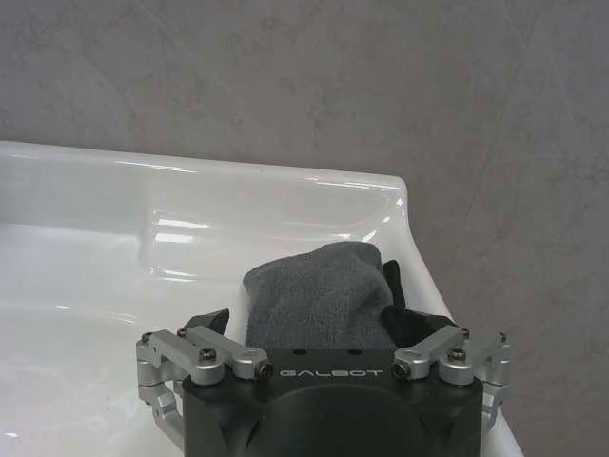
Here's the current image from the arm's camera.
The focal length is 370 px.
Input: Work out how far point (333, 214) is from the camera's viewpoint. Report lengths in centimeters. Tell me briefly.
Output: Point (333, 214) appears at a camera distance of 32.8 centimeters.
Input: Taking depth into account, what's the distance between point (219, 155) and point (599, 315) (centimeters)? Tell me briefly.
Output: As the crow flies, point (219, 155) to point (599, 315) is 48.3 centimeters.
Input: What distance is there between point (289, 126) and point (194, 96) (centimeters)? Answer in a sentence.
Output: Taking depth into account, point (289, 126) and point (194, 96) are 8.3 centimeters apart.
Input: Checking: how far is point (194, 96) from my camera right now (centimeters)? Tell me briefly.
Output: The scene depth at point (194, 96) is 30.9 centimeters.
